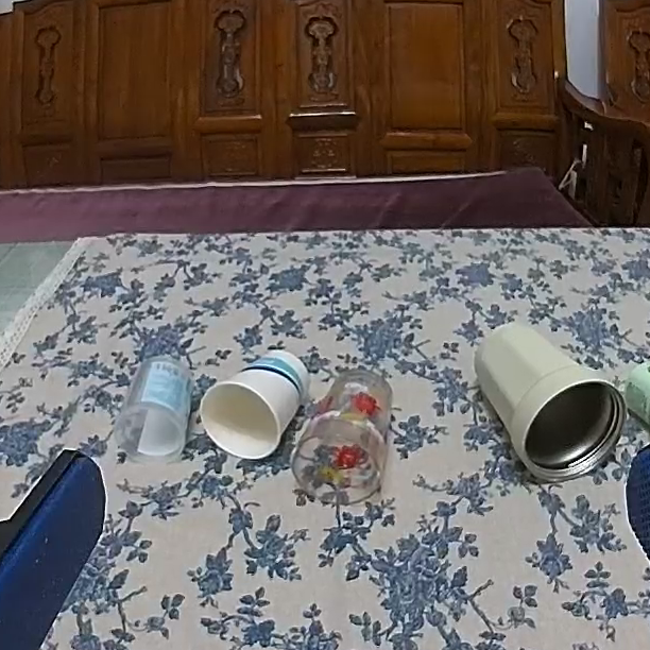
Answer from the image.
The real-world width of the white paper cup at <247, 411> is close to 60 mm.
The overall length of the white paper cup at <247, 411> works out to 97 mm.
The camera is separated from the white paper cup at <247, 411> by 497 mm.
